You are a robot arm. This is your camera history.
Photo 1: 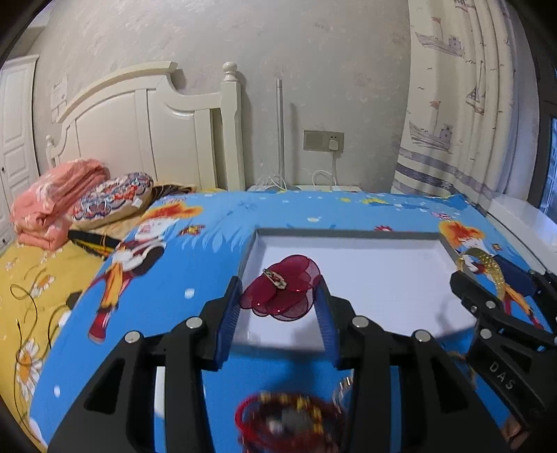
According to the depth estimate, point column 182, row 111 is 75.8 centimetres from the camera.
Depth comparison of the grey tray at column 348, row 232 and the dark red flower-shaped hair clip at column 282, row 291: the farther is the grey tray.
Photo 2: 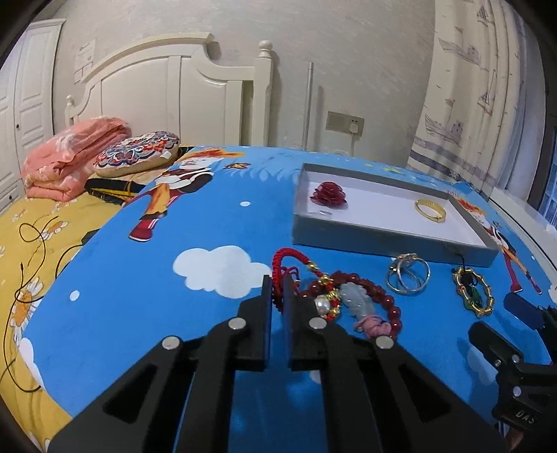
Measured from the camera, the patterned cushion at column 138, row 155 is 57.5 centimetres away.
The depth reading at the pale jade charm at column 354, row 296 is 14.6 centimetres.
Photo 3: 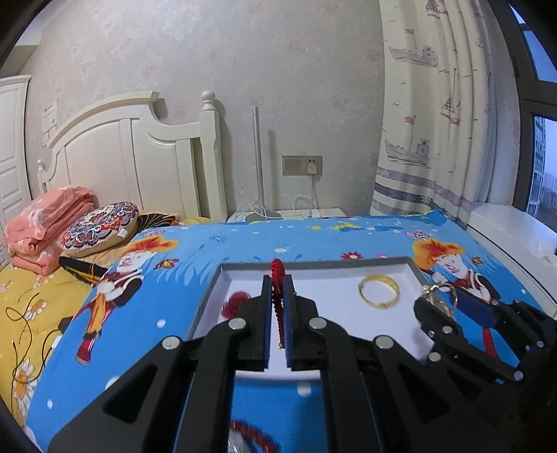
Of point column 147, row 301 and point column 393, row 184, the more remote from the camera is point column 393, row 184.
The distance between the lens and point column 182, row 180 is 87.8 centimetres.
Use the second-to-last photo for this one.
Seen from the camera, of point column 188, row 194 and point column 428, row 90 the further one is point column 428, row 90.
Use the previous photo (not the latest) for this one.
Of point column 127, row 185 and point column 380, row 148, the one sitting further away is point column 380, row 148.
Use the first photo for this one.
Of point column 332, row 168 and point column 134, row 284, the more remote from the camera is point column 332, row 168.
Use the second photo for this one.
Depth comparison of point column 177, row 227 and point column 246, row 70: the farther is point column 246, row 70.
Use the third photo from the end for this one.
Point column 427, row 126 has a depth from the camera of 50.9 centimetres.
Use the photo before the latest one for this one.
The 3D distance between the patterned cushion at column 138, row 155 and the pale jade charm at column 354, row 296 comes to 73.4 centimetres.
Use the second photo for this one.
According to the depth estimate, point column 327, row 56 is 70.2 centimetres from the camera.
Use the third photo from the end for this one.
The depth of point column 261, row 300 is 10.1 centimetres.
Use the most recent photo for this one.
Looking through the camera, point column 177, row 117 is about 80.1 centimetres away.
